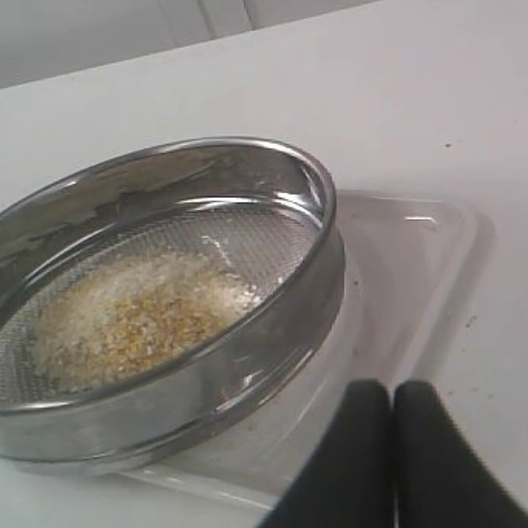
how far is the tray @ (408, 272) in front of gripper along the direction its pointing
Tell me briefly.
That'd be 10 in.
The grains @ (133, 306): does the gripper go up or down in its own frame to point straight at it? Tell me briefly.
Go down.
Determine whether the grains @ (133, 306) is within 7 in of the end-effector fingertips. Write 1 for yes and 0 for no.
0
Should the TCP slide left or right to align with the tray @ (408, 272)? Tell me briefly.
My answer: right.
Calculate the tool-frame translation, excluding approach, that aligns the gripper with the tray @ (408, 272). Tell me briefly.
Move 1 in right and 3 in down.
